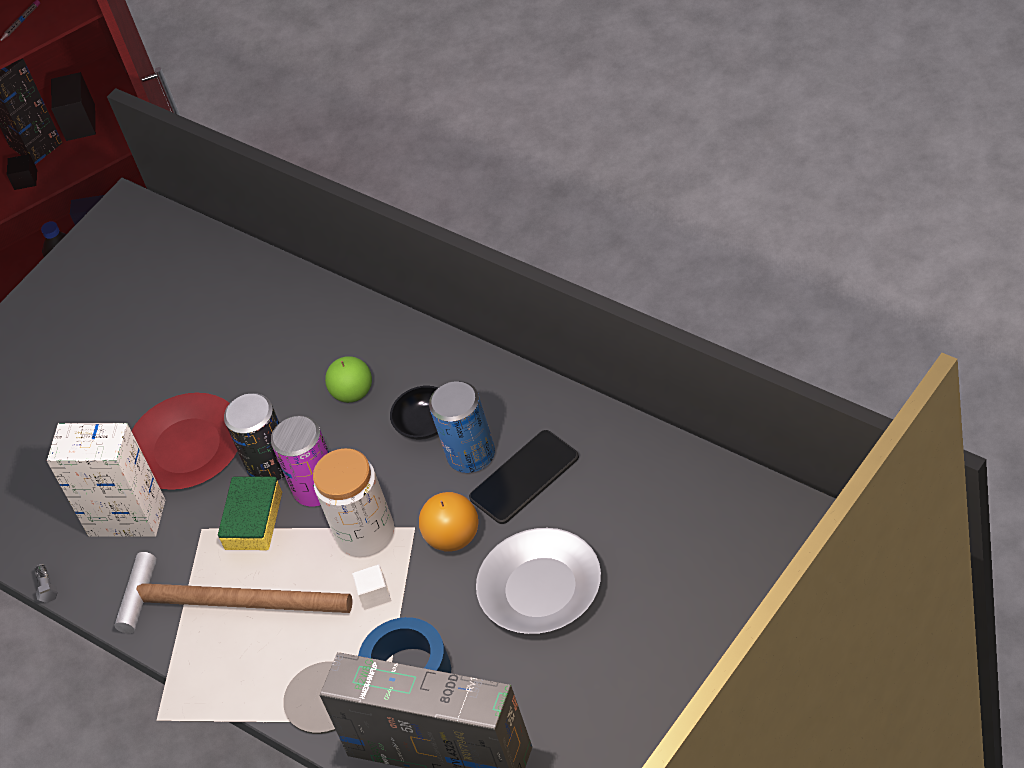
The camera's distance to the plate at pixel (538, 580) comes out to 3.12 metres.
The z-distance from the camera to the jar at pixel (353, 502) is 3.10 metres.
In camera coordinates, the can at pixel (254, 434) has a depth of 3.21 metres.
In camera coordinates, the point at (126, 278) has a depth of 3.59 metres.
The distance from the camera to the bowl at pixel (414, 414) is 3.33 metres.
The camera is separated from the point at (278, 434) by 3.19 metres.
